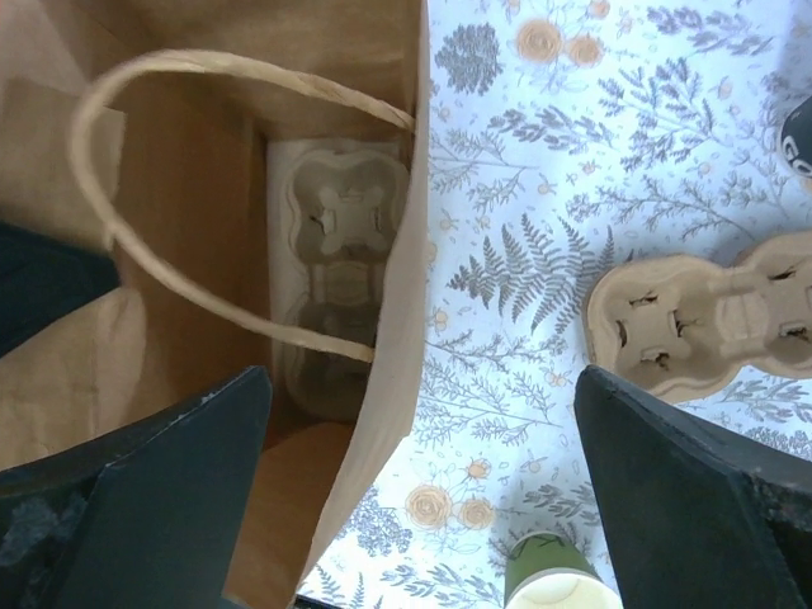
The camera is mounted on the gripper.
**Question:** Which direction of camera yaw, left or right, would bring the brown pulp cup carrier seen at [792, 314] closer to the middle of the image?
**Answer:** right

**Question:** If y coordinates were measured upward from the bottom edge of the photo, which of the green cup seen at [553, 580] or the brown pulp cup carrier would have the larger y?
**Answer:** the brown pulp cup carrier

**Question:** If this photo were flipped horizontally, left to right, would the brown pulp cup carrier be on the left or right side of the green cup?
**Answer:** left

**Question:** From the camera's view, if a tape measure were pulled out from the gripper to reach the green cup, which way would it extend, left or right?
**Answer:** right

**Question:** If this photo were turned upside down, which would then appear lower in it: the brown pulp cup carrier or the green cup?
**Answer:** the brown pulp cup carrier

